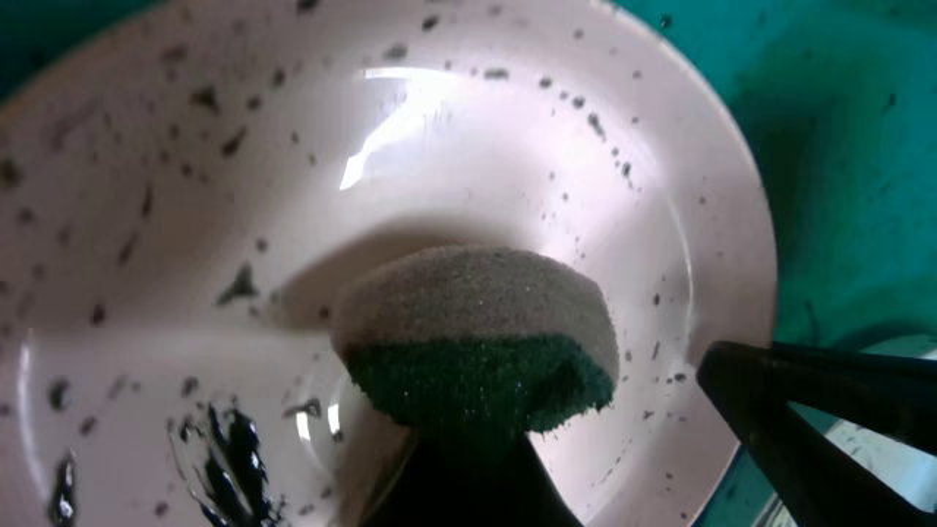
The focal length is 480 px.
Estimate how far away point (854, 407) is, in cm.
10.2
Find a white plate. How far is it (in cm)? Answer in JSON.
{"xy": [425, 144], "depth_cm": 10.0}
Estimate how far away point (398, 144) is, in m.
0.099
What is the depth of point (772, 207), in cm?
14.4
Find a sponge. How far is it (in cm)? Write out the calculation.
Pixel: (473, 331)
Edge pixels: (474, 246), (474, 436)
Size in pixels = 436 - 246 = 190 px
Actual size ≈ 3.3 cm
Depth = focal length * actual size / size in pixels = 480 * 3.3 / 190 = 8.3 cm
